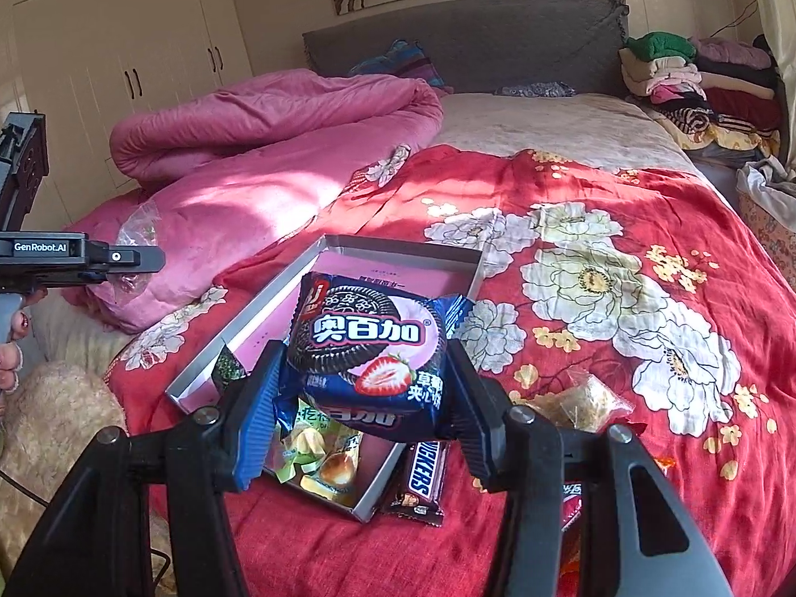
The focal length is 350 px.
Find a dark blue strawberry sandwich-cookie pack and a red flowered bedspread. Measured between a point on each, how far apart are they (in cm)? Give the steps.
Dark blue strawberry sandwich-cookie pack: pixel (364, 358), depth ~ 9.8 cm
Red flowered bedspread: pixel (629, 276), depth ~ 30.5 cm
Gap across the image ~ 29.4 cm
Depth gap = 30.5 - 9.8 = 20.7 cm
Total distance = sqrt(gap across the image**2 + depth gap**2) = sqrt(29.4**2 + 20.7**2) = 36.0 cm
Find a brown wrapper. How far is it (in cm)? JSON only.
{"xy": [415, 499], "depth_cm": 18.8}
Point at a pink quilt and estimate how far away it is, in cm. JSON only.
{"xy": [234, 168], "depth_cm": 68.5}
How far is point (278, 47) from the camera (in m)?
2.448
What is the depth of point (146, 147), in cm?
75.8
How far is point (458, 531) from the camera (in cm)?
17.1
